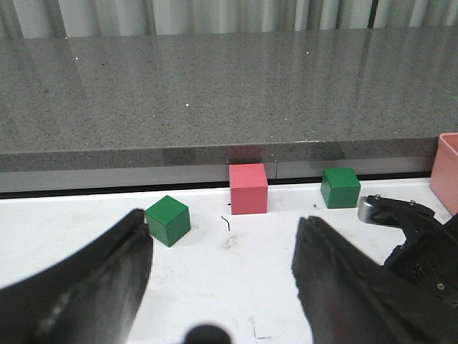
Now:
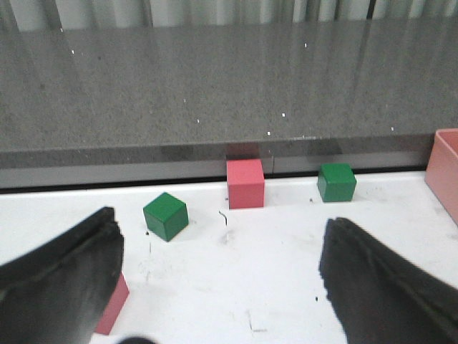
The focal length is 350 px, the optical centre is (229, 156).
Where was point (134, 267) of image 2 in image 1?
hidden
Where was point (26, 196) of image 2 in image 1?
[26, 200]
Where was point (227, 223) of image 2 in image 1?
[230, 229]
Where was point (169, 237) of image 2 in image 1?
[170, 242]
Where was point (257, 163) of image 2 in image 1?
[260, 167]
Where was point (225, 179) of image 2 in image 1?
[227, 184]
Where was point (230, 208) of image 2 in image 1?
[233, 213]
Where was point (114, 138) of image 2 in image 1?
[117, 142]
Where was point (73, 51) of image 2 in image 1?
[77, 58]
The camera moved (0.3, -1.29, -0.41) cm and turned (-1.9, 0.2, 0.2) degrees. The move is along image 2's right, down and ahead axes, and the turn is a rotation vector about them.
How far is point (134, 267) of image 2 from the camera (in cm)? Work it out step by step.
Match in image 1: hidden, so can't triangulate
Depth by eye ≈ 50.7 cm
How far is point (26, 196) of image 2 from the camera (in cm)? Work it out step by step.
Match in image 1: (26, 200)
Lens distortion: small
With the camera's turn undone = (26, 200) rotated by (1.9, -0.2, -0.2) degrees = (25, 189)
Shift in y = 189 − 196 = -7 px, too small to triangulate
Depth by eye ≈ 63.0 cm
